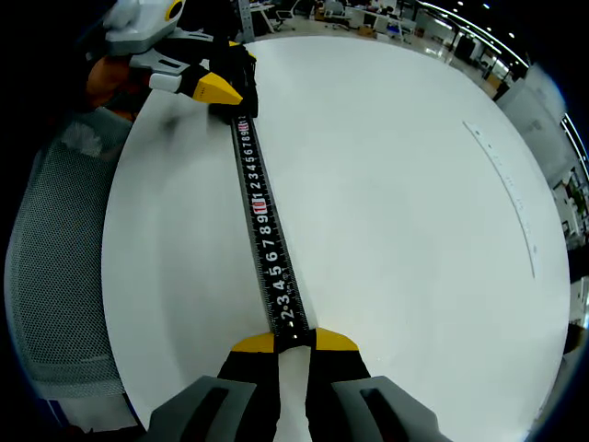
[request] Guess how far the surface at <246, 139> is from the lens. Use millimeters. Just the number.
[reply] 154
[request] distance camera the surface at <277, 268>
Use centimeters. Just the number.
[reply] 11.8
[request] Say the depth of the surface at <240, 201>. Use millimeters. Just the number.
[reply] 158
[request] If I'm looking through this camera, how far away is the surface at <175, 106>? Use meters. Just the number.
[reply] 0.214
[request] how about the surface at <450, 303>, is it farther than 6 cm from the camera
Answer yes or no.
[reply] yes
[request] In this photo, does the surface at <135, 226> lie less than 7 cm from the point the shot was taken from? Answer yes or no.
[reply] no
